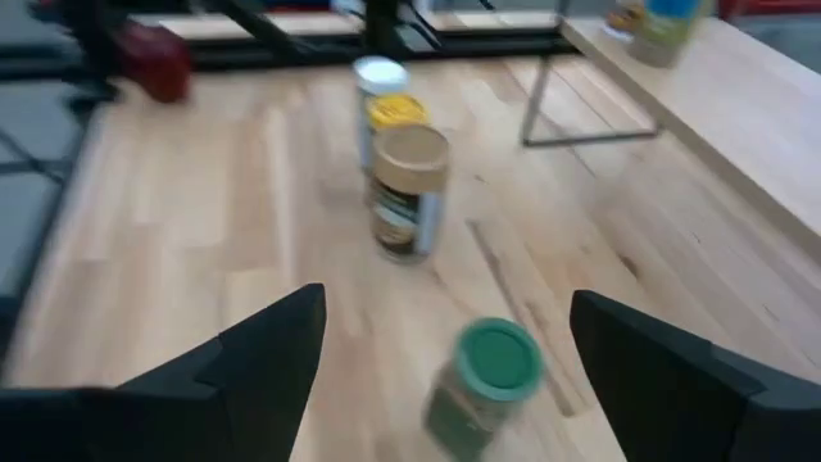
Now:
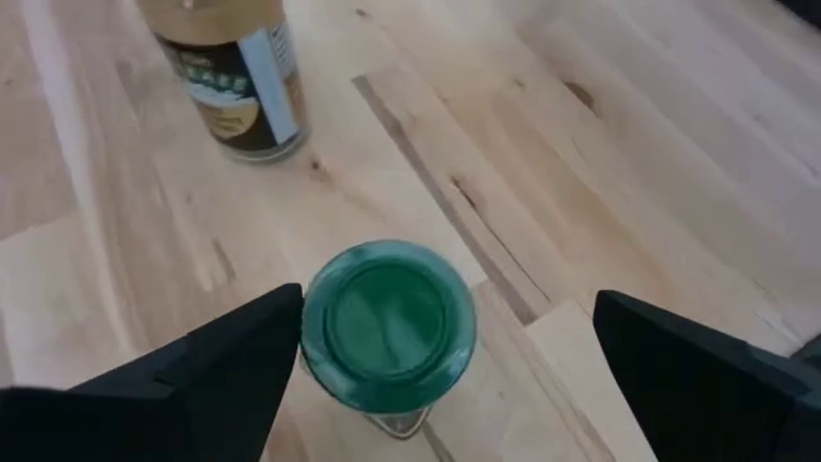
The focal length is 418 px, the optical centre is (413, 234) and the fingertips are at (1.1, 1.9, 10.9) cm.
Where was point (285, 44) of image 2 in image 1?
[443, 200]
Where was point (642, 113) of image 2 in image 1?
[676, 289]
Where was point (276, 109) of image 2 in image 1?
[426, 234]
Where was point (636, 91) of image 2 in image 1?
[674, 273]
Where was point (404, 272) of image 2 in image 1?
[510, 338]
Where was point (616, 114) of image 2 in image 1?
[654, 285]
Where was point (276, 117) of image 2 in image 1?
[425, 238]
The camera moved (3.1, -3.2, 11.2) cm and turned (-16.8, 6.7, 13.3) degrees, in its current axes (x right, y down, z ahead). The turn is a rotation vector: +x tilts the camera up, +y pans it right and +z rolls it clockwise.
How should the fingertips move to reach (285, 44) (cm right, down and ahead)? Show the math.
In image 1: (443, 200)
Lens distortion: small
With the camera's turn undone = (443, 200) rotated by (16.8, -6.7, -13.3) degrees = (370, 70)
Disparity in x = 370 - 285 = 85 px
Pixels from centre = 370 - 413 = -43 px
Depth = (focal length * move right - pixels from centre * move ahead) / disparity = (418 * 3.1 - (-43) * 11.2) / 85 = (1295.8 - (-481.6)) / 85 = 1777.4 / 85 = 20.9 cm
Right of the camera = (x - centre x) * depth / focal length = (285 - 413) * 20.9 / 418 = -6.4 cm
Down from the camera = (y - centre y) * depth / focal length = (44 - 234) * 20.9 / 418 = -9.5 cm
From the fingertips = (right, down, depth) - fingertips = (-6.4, -9.5, 20.9) - (1.1, 1.9, 10.9) = (-7.5, -11.4, 10.0) cm
Between the fingers? no
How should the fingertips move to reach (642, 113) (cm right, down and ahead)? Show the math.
In image 1: (676, 289)
Lens distortion: small, but there's too little parallax to triangulate reliably
Estimated depth: about 28.7 cm
Right of the camera: about 15.9 cm
Down from the camera: about -8.4 cm
From the fingertips = (right, down, depth) - fingertips = (15.9, -8.4, 28.7) - (1.1, 1.9, 10.9) = (14.8, -10.3, 17.8) cm
Between the fingers? no
